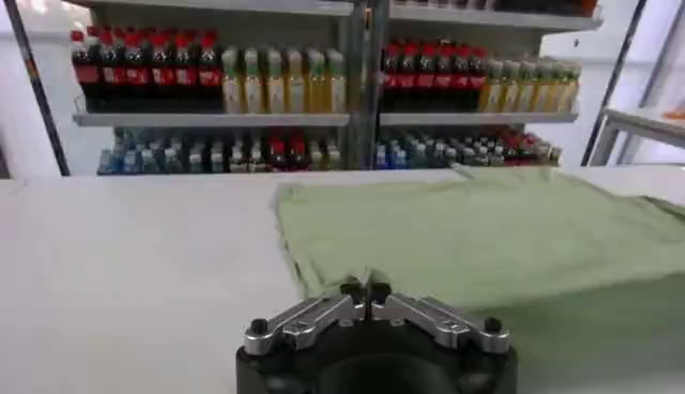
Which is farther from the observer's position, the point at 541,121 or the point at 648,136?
the point at 541,121

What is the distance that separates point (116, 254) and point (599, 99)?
2.809 metres

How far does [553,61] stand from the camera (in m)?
1.432

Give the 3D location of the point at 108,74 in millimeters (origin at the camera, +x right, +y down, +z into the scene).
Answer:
(-732, -396, 1091)

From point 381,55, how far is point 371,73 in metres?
0.063

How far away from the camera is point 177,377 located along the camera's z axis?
25.0 centimetres

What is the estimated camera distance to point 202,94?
1.183 metres

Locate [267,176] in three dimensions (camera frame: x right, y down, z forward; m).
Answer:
(-0.125, -0.042, 0.578)

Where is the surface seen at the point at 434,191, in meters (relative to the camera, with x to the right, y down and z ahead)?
(0.142, -0.016, 0.556)

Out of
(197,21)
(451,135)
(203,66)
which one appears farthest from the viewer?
(451,135)

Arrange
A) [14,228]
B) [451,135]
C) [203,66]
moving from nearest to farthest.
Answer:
[14,228] → [203,66] → [451,135]

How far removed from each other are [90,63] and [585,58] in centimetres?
253.0

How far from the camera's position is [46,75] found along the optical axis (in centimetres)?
144.5

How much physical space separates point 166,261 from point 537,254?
0.415 meters

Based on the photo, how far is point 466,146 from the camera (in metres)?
1.574

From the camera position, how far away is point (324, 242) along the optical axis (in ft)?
1.355

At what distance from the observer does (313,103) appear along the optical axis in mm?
1271

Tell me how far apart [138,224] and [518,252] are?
45.8 centimetres

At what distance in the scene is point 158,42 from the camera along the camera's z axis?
1114mm

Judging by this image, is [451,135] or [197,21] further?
[451,135]

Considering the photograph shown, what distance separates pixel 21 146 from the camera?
1666mm

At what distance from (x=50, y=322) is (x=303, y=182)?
35.3cm

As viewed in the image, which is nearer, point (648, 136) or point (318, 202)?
point (318, 202)
